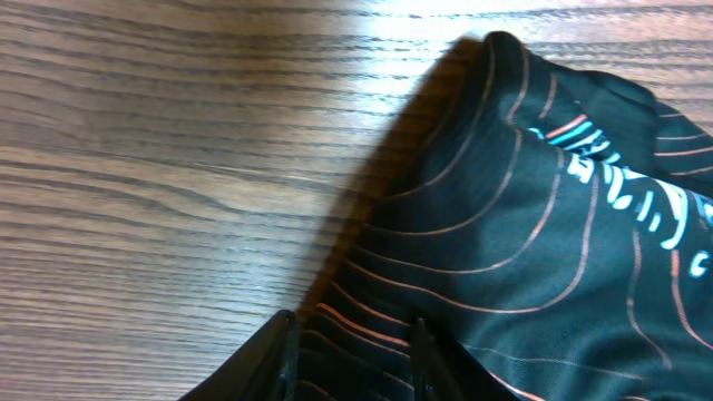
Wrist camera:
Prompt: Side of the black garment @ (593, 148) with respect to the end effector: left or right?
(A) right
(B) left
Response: (A)

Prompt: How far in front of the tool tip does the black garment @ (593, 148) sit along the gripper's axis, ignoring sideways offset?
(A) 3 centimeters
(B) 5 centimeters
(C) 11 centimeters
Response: (A)

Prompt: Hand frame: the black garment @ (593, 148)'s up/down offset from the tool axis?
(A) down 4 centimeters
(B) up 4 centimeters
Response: (B)

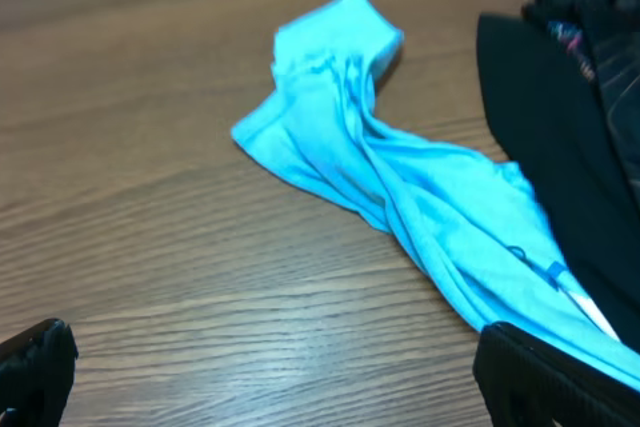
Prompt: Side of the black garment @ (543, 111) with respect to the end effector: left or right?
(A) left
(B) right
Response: (B)

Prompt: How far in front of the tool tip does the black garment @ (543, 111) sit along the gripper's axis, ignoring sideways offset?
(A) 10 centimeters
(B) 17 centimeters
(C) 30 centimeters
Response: (C)

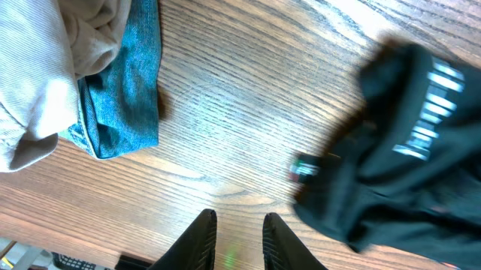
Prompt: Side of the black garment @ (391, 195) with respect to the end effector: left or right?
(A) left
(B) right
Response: (B)

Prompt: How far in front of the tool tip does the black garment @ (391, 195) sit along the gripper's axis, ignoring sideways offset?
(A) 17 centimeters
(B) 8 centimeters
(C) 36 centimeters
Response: (B)

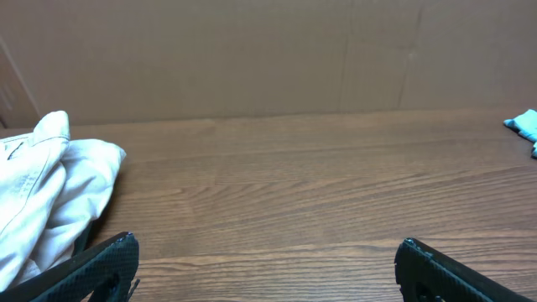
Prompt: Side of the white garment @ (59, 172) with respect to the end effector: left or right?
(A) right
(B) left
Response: (B)

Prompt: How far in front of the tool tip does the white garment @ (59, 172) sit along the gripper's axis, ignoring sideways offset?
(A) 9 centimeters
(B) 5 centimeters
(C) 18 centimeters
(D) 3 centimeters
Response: (C)

